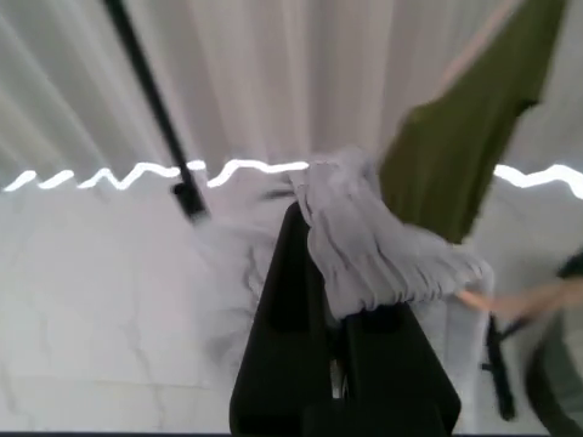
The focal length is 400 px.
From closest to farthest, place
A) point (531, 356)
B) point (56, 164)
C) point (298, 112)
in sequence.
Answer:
point (531, 356) < point (298, 112) < point (56, 164)

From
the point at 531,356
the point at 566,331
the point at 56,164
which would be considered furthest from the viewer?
the point at 56,164

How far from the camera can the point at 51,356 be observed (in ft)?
4.125

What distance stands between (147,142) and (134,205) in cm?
27.4

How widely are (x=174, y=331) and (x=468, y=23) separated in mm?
1242

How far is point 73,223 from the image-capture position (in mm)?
1558

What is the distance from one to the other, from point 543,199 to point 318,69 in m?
0.967

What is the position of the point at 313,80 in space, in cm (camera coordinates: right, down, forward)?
(6.9, -41.9, 120.1)

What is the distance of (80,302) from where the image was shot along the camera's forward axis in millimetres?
1361

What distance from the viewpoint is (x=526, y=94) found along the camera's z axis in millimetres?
534

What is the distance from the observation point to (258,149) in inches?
58.88

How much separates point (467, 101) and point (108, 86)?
1.211m

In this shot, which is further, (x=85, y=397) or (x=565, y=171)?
(x=565, y=171)

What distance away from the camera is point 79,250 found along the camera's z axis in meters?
1.482

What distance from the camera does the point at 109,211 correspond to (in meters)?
1.582

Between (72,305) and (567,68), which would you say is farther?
(72,305)

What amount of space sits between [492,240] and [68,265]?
153.0cm

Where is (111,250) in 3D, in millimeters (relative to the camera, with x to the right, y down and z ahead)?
(-680, 122, 1476)

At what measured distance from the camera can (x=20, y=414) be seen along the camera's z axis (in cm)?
116.0

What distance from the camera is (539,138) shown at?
4.392 feet

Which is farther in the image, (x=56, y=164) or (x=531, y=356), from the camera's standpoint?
(x=56, y=164)

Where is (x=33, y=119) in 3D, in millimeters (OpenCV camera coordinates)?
(-925, -356, 1391)

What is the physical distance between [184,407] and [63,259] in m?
0.744
